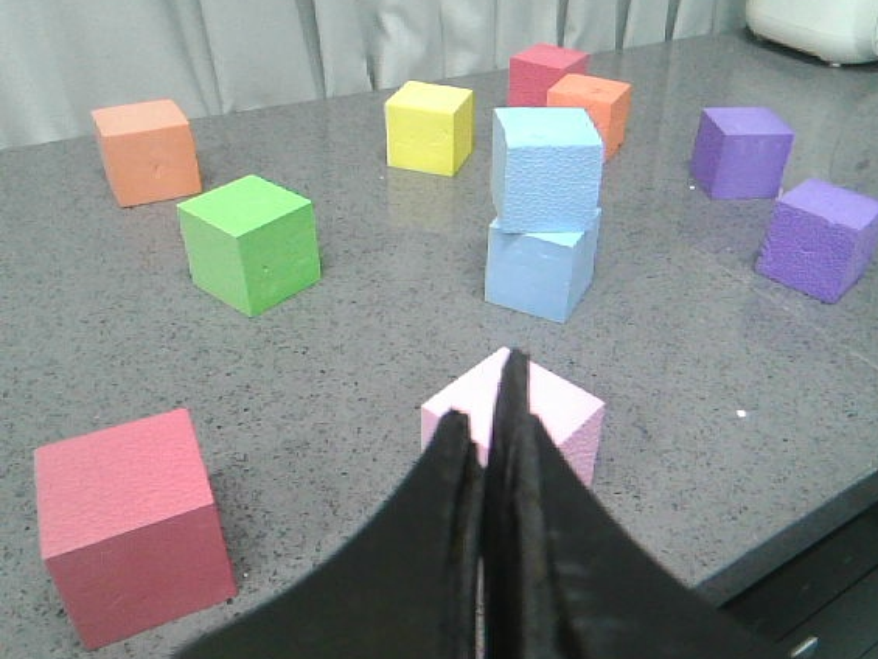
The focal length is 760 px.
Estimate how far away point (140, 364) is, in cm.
45.4
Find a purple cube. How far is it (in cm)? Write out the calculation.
Pixel: (824, 233)
Edges: (804, 290), (838, 187)
Apparent size = √((838 - 804)² + (290 - 187)²) = 108 px
Real size ≈ 7.9 cm
Depth = focal length × real size / apparent size = 760 × 7.9 / 108 = 55.6 cm
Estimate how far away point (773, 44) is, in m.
1.060
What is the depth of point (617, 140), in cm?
73.1
